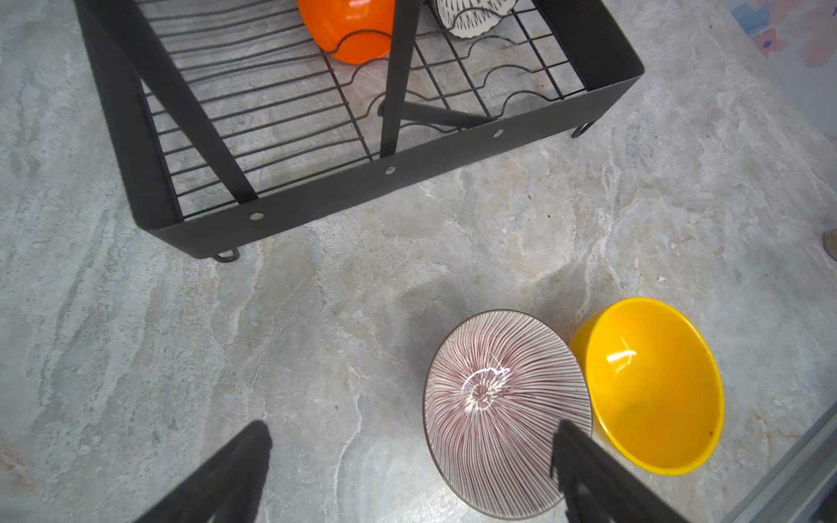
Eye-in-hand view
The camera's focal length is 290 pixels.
**Question:** Is the yellow bowl at column 652, row 384 still farther away than 20 cm along the line the tool tip is pointing? Reply YES or NO.
**Answer:** NO

**Question:** How far apart are the fingertips and the striped bowl at column 502, row 408?
**Answer:** 15.9 cm

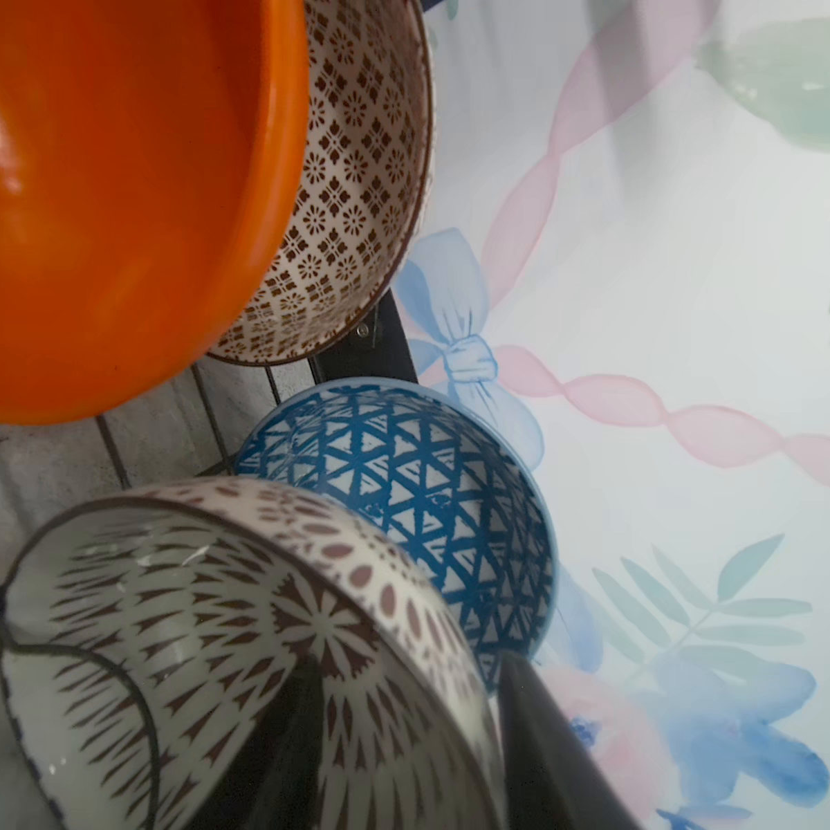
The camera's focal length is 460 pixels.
**Question:** Is the white lattice bowl at column 214, row 631 still farther away than 1.4 cm along the line the tool tip is pointing? Reply YES or NO.
**Answer:** YES

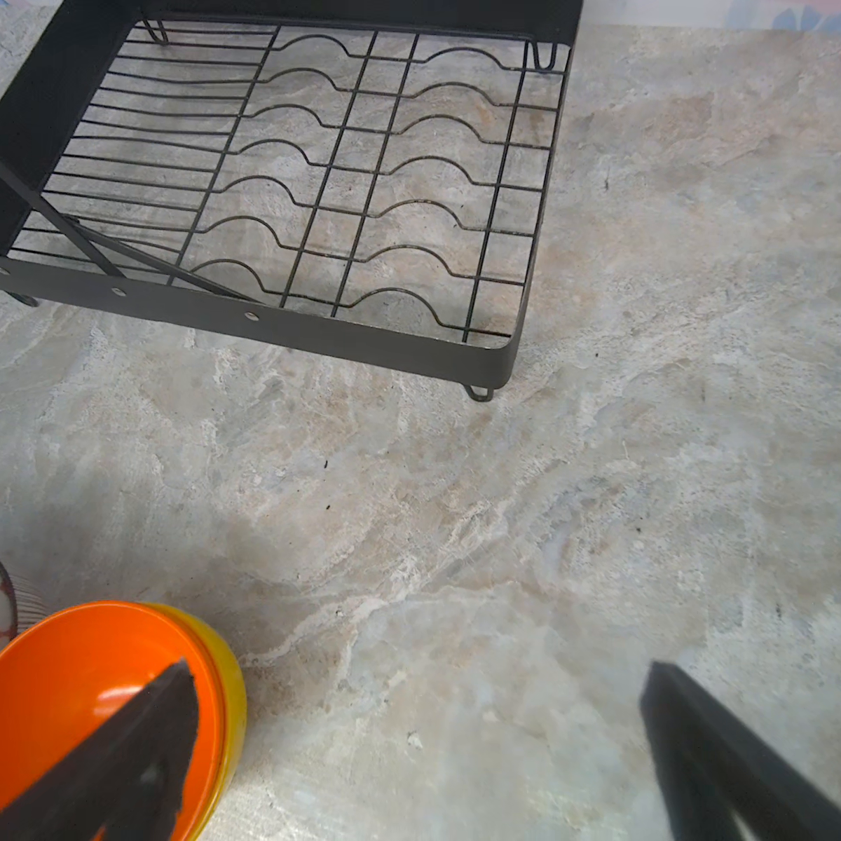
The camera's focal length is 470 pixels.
**Question:** Is the orange bowl at column 76, row 699 still farther away than 17 cm along the line the tool tip is pointing? Reply YES or NO.
**Answer:** NO

